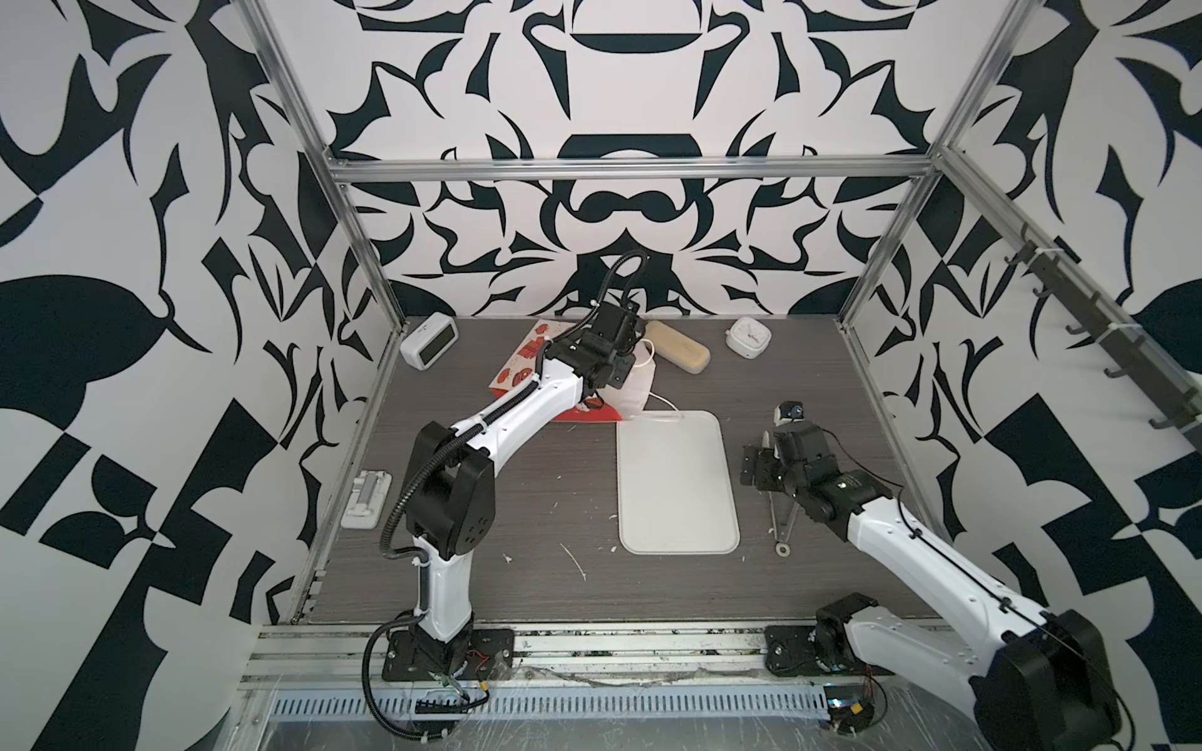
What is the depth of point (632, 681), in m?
0.730
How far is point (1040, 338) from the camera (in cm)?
73.8
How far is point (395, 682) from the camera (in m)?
0.723
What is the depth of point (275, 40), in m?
0.781
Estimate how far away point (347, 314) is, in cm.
105.9
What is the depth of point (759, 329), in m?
1.166
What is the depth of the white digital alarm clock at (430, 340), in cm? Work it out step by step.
Endpoints: (407, 362), (454, 319)
Real span ~ 14.9 cm
Apparent span = sqrt((454 - 407)**2 + (362 - 319)**2) = 64 px
Focal length ~ 470 px
Distance from the camera = focal length * real span / apparent span = 470 * 14.9 / 64 = 109.4 cm
